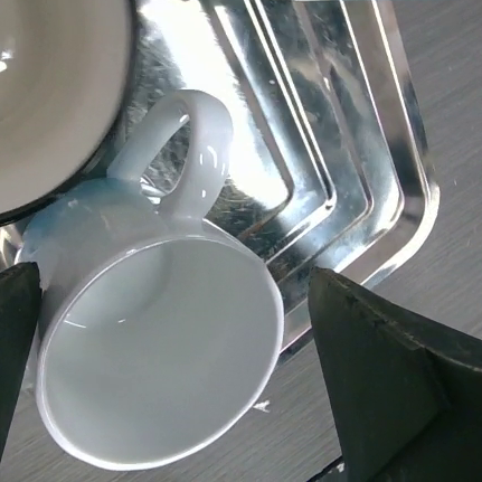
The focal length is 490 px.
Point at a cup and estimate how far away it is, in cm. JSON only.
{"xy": [162, 313], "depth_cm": 18.6}
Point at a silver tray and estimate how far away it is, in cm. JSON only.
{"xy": [328, 205], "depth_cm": 28.5}
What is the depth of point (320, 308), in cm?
13.7
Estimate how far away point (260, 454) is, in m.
0.33
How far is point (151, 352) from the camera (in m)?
0.18
